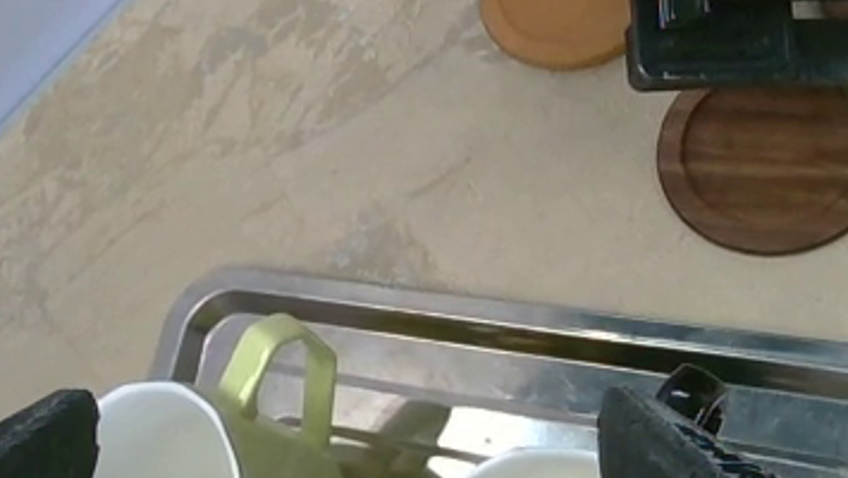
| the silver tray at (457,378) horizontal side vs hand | right |
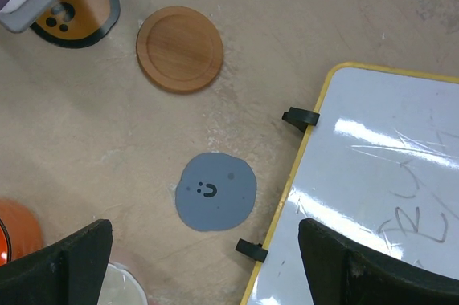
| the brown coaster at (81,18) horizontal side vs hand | left |
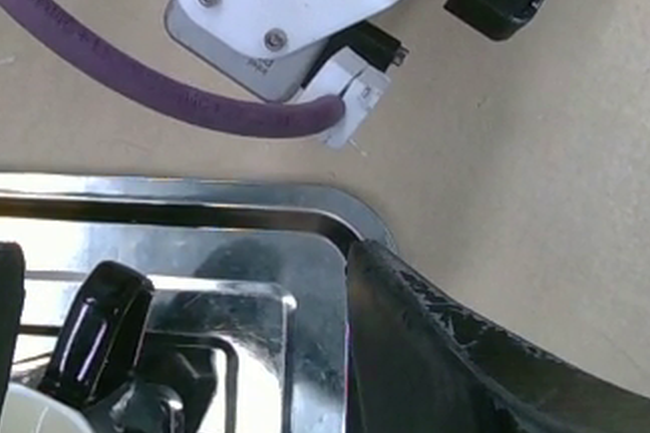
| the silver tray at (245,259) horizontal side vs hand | right |
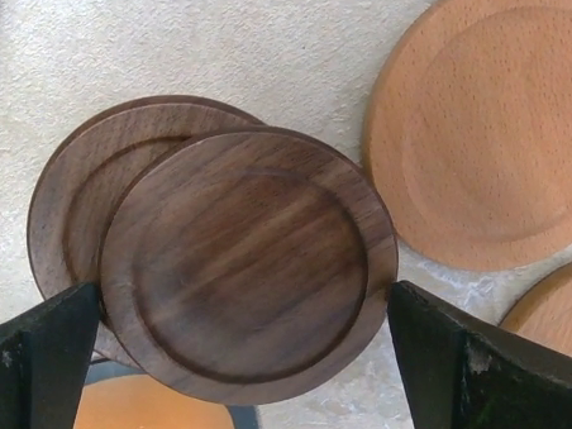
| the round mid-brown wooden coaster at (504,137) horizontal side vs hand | right |
